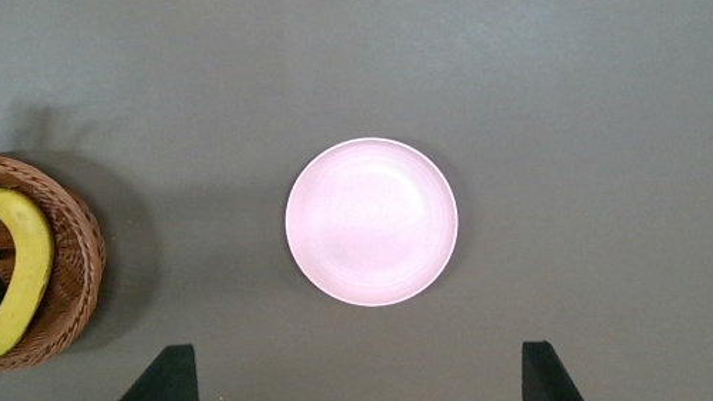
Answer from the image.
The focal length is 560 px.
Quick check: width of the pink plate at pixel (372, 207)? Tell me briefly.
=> Roughly 7.8 inches.
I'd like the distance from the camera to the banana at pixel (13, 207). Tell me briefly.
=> 23.7 inches from the camera.
